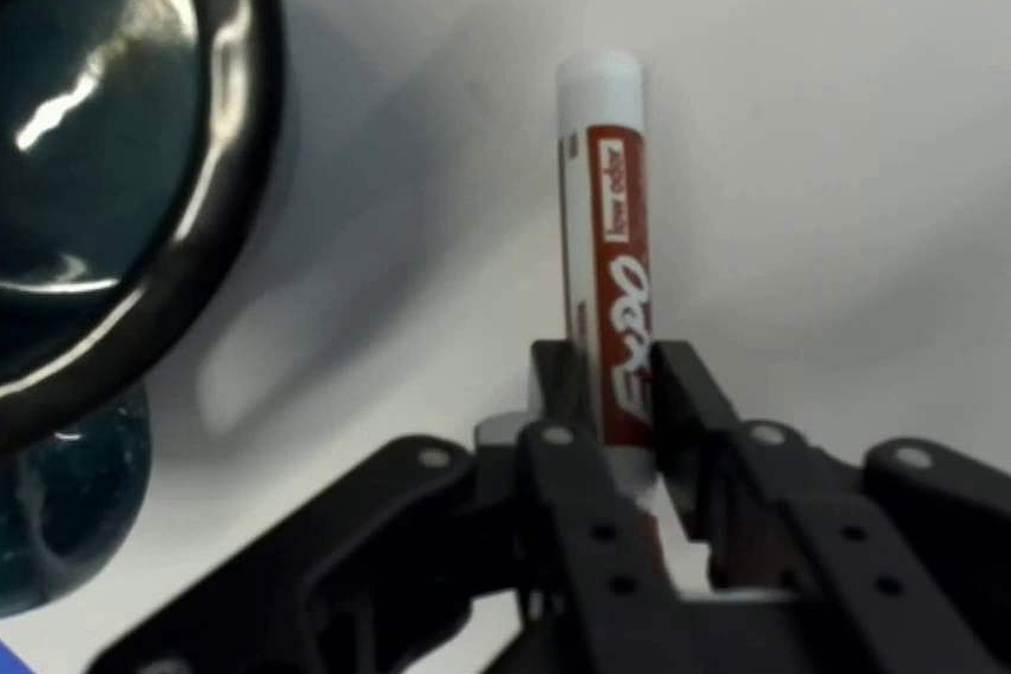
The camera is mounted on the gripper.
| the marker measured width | 0.7 inches |
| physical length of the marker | 3.2 inches |
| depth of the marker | 6.8 inches |
